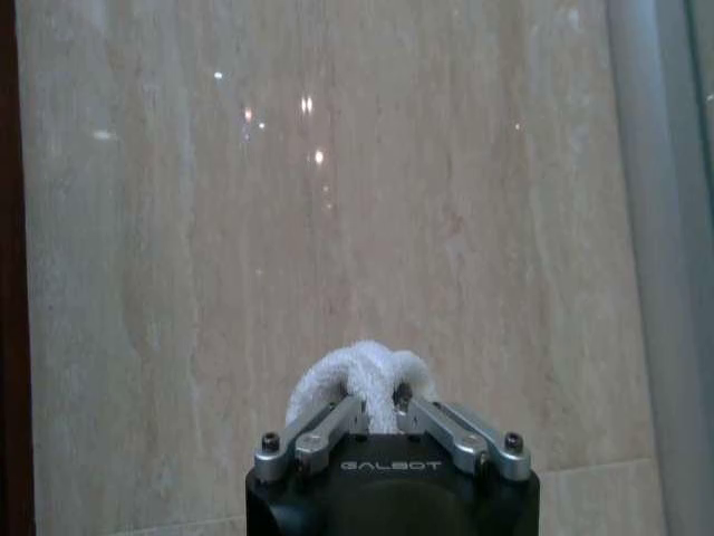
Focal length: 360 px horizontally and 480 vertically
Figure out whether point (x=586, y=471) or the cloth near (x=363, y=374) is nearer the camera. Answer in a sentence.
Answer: The cloth near (x=363, y=374) and point (x=586, y=471) differ in depth, and the closer of them is the cloth near (x=363, y=374).
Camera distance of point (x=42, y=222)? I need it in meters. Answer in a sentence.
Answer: Point (x=42, y=222) appears at a camera distance of 0.298 meters.
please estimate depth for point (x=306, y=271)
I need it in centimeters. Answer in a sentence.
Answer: Point (x=306, y=271) is at a depth of 28.5 centimeters.
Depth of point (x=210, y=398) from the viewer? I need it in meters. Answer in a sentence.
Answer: Seen from the camera, point (x=210, y=398) lies at a depth of 0.283 meters.
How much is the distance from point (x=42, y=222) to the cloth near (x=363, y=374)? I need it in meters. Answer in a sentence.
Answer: Point (x=42, y=222) and the cloth near (x=363, y=374) are 0.301 meters apart.
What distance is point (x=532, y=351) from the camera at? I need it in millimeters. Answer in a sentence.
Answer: Point (x=532, y=351) has a depth from the camera of 272 millimeters.
